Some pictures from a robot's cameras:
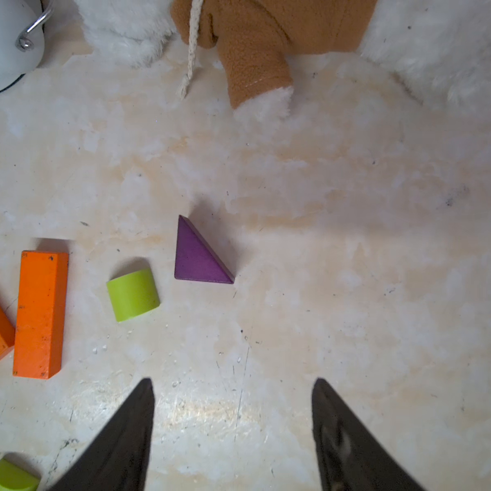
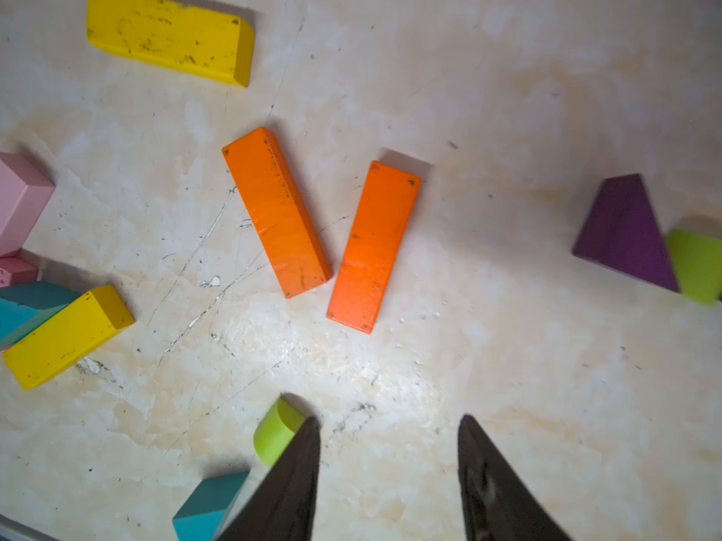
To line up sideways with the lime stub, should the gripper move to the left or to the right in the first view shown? left
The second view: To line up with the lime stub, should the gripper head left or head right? right
